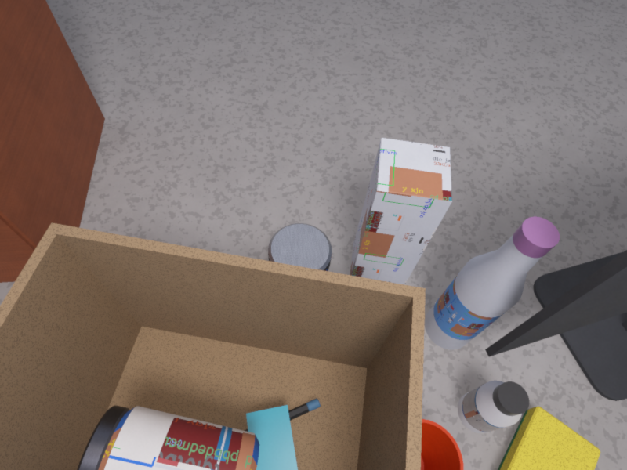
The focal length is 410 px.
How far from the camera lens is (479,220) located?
0.62 meters

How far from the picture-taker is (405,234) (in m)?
0.42

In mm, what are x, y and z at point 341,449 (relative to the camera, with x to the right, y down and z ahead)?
(30, 234, 445)

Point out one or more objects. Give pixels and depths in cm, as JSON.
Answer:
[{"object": "can", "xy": [301, 247], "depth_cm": 53.9}, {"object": "bottle", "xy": [493, 406], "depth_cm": 40.5}, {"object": "box", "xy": [401, 209], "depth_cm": 39.0}]

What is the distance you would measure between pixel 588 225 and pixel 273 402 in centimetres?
53.6

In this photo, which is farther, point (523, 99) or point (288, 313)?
point (523, 99)

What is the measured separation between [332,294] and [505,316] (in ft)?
1.07

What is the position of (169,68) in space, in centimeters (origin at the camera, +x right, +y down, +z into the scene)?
(-27.2, -31.5, 77.0)

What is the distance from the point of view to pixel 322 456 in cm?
44.0

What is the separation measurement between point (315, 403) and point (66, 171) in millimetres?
444

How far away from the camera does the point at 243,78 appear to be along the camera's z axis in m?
0.77

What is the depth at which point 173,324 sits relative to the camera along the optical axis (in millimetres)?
476

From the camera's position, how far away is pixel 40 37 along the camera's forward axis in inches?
19.94

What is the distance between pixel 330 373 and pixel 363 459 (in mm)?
104

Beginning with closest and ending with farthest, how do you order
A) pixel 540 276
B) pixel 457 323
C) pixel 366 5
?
pixel 457 323
pixel 540 276
pixel 366 5

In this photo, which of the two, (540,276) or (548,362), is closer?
(548,362)

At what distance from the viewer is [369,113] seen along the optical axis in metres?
0.73

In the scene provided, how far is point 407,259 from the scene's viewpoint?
467 mm
